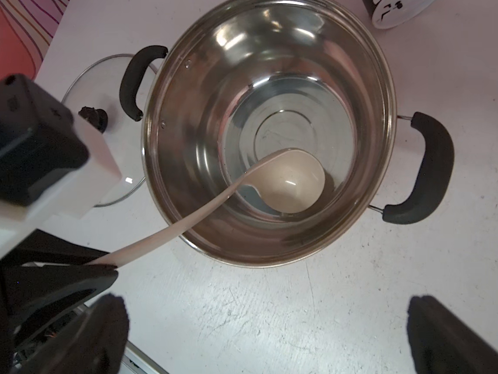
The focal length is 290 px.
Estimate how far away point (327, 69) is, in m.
0.362
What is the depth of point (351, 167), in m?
0.365
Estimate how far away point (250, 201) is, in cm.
39.3
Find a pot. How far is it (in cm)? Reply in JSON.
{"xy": [273, 77], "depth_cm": 41.4}
